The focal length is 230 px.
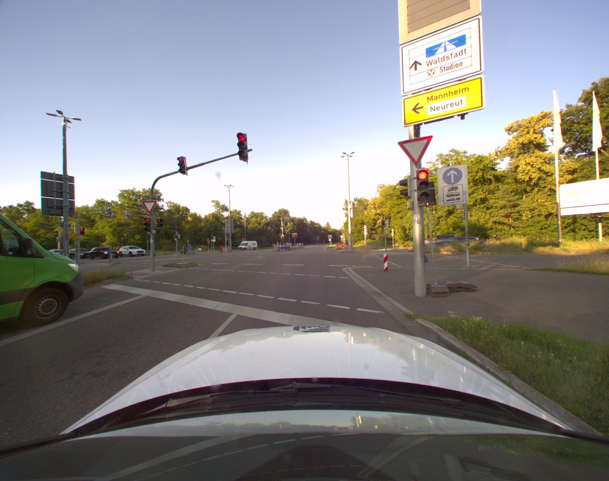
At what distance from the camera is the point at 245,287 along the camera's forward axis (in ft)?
24.5

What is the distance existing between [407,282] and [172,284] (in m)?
8.41

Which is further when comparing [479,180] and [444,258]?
[479,180]

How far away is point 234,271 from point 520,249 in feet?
61.4

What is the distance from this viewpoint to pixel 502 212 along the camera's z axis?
35465mm

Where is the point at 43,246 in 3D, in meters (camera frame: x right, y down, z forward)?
(-5.09, 0.15, 4.37)

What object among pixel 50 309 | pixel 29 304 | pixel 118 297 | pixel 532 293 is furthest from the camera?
pixel 118 297

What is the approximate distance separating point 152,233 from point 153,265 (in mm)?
56724

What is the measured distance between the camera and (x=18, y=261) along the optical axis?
13.1 feet

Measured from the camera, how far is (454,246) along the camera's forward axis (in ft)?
60.8

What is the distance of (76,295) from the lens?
4.97 m

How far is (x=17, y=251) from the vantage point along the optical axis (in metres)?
3.97

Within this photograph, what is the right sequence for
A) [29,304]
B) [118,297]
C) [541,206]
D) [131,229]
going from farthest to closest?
1. [131,229]
2. [541,206]
3. [118,297]
4. [29,304]

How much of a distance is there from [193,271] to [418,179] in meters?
11.8

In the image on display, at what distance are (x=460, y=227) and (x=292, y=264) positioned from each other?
3403 centimetres

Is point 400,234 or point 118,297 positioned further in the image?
point 400,234

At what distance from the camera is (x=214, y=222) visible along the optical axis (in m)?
66.8

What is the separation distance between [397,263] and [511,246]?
10.2 m

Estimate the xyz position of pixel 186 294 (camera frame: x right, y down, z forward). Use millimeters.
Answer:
(-3643, 1617, 6771)

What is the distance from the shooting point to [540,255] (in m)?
14.0

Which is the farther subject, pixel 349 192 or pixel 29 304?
pixel 349 192

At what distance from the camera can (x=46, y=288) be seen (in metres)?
4.43

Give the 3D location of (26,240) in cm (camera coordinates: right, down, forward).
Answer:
(-507, 3, 409)
